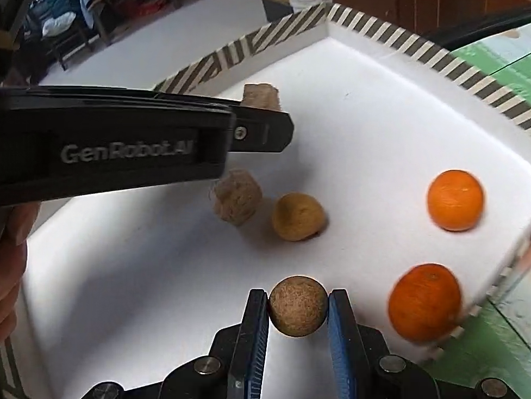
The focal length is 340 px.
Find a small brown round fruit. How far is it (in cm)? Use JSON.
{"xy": [299, 299], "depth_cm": 11.4}
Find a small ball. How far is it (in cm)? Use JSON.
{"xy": [238, 196], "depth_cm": 16.8}
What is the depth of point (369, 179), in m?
0.183
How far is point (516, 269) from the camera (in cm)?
14.4
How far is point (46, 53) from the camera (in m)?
2.721
